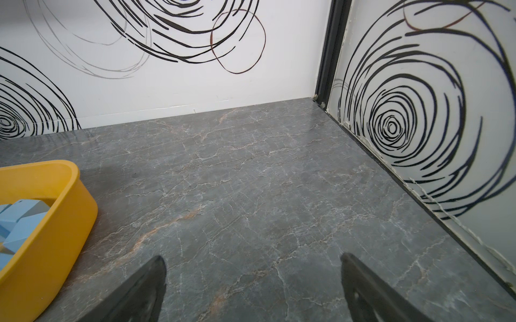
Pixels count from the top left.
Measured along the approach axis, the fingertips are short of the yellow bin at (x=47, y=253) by 1.7 inches.
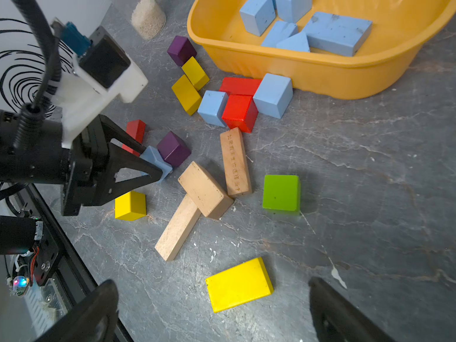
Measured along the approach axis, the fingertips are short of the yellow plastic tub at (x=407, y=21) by 6.7 inches.
